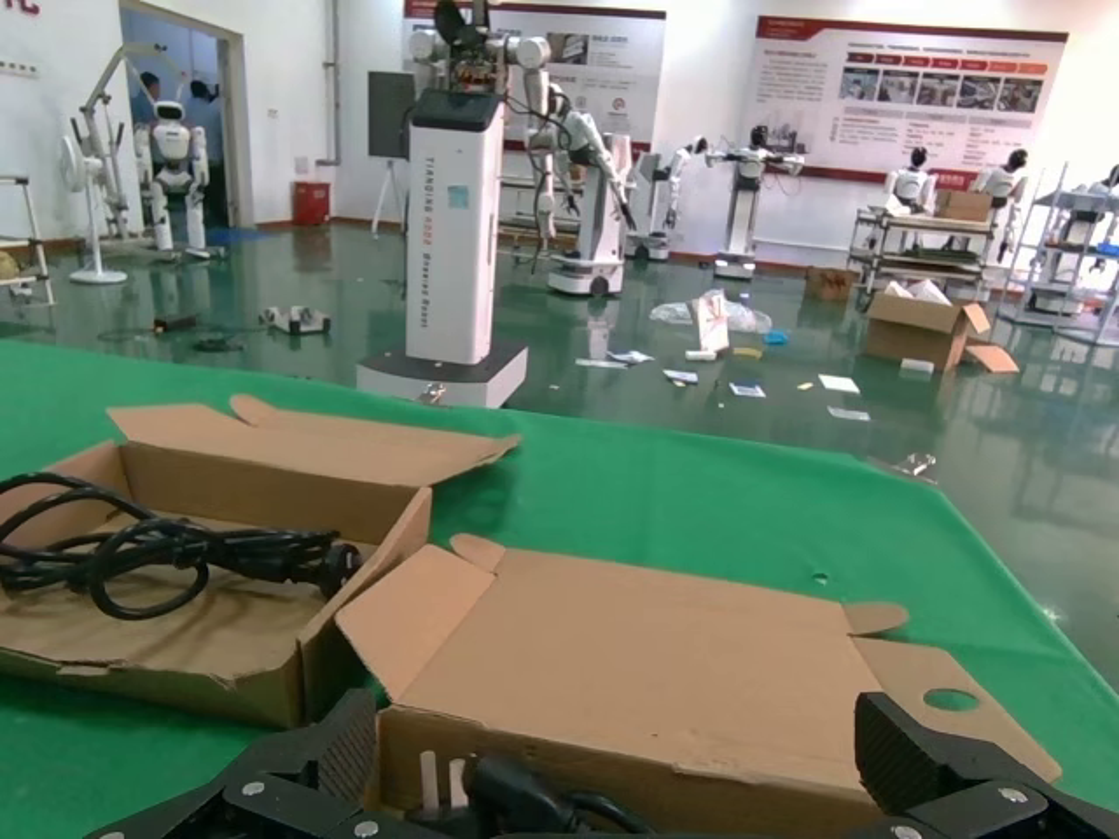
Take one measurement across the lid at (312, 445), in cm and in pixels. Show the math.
True span ≈ 28.1 cm
Edge pixels: (116, 423), (476, 465)
Span in pixels = √((476 - 116)² + (465 - 423)²) = 362 px
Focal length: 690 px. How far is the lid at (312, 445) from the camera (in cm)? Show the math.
Distance from the camera = focal length · true span / span in pixels = 690 · 28.1 / 362 = 53.6 cm
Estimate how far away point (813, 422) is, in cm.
321.9
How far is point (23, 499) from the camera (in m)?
0.434
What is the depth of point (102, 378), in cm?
78.0
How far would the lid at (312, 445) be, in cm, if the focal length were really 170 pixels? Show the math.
Distance from the camera = focal length · true span / span in pixels = 170 · 28.1 / 362 = 13.2 cm
